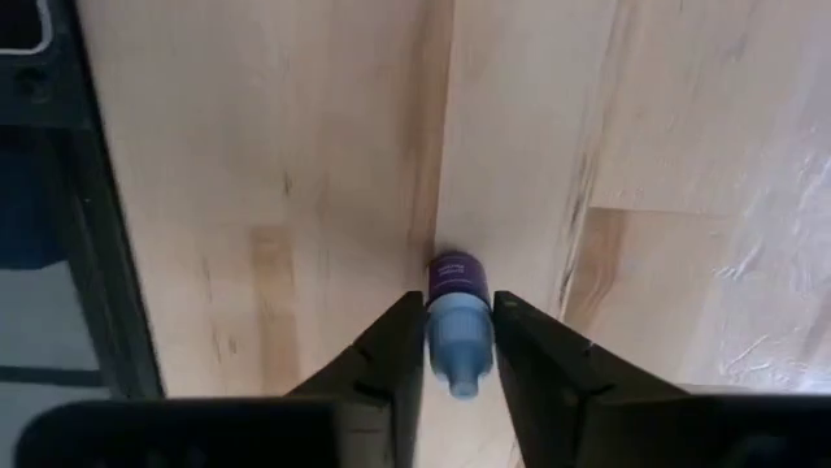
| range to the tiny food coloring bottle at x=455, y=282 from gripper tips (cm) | 0.7 |
